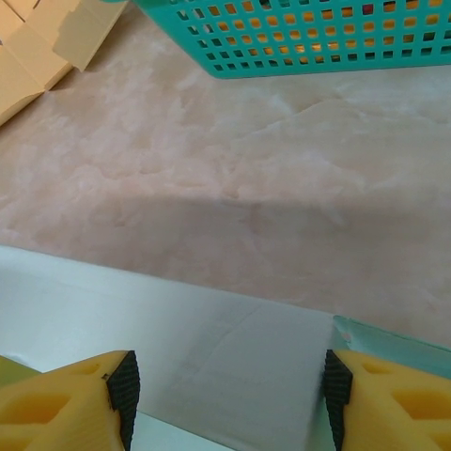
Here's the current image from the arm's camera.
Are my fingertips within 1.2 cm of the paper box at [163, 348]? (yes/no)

no

